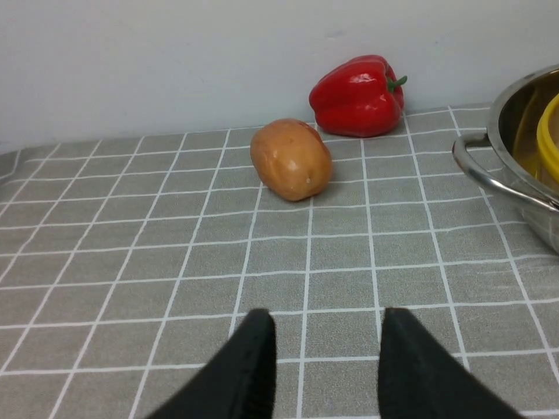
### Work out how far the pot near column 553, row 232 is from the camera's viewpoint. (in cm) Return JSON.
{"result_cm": 31.0}

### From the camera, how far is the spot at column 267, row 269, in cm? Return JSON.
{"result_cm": 37.5}

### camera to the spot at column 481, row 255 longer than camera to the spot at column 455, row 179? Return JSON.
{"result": false}

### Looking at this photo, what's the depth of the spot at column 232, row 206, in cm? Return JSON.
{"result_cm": 45.3}

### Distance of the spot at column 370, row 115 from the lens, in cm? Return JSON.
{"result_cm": 50.0}

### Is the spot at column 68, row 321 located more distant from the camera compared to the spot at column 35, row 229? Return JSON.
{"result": false}

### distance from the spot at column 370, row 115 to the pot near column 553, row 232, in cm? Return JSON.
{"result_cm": 23.1}

